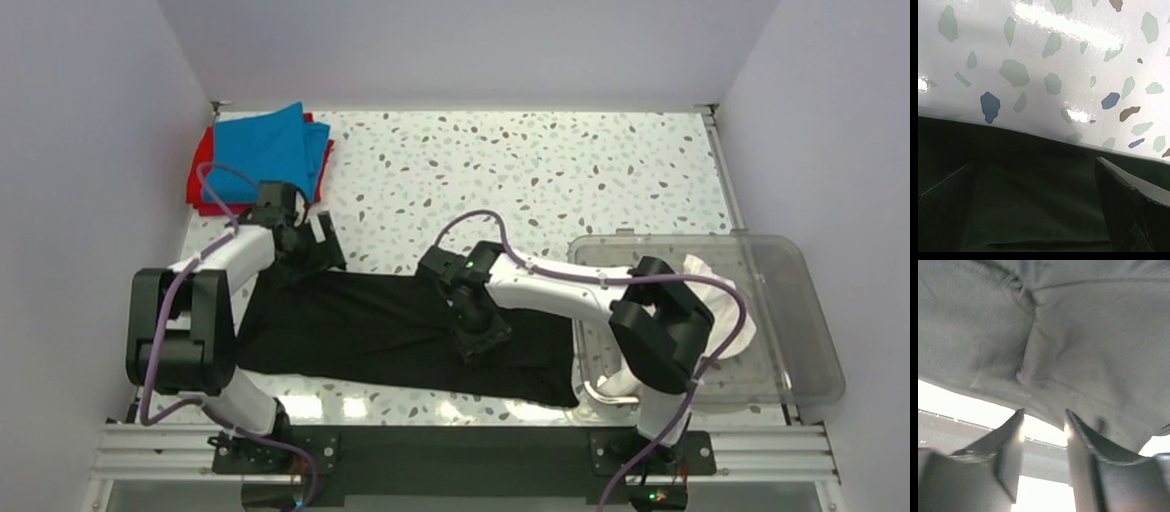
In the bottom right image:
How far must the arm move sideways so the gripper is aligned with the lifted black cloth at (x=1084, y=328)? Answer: Looks like 27 mm to the right.
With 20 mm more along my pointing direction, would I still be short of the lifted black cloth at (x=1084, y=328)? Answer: Yes
